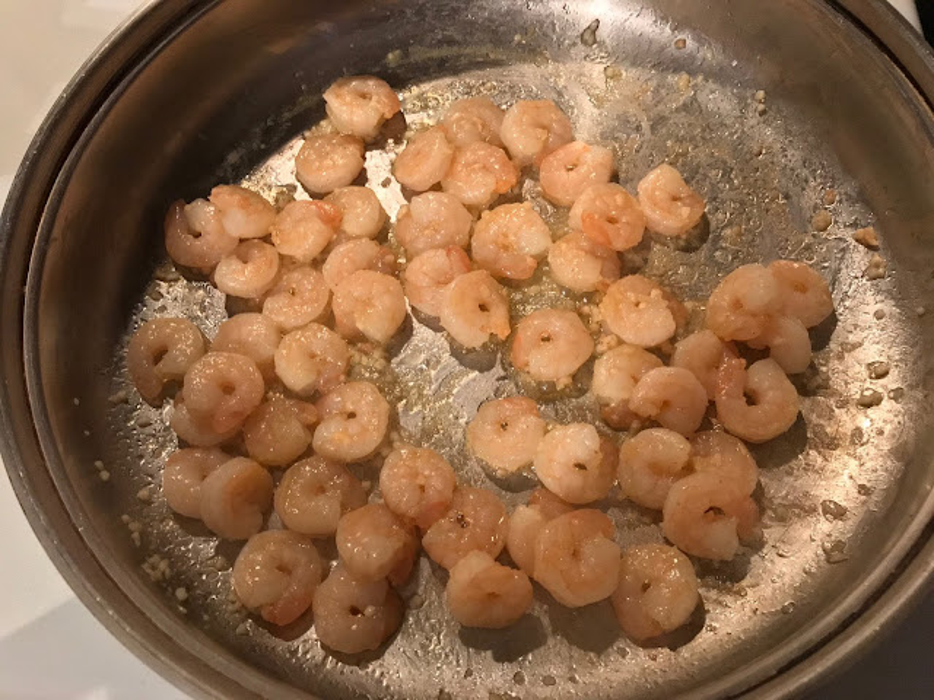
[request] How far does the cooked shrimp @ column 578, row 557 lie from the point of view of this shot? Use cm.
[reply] ~37.6 cm.
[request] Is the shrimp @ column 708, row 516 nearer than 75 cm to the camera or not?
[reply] Yes.
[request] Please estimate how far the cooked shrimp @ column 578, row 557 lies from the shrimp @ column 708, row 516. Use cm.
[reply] ~4.2 cm.
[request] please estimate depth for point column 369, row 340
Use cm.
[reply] ~42.7 cm.
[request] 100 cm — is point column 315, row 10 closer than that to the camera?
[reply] Yes.
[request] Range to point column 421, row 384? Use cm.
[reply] ~42.2 cm.
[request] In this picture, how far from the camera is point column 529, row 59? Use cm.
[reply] ~47.5 cm.
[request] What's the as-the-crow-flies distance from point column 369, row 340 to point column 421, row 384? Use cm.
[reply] ~2.3 cm.
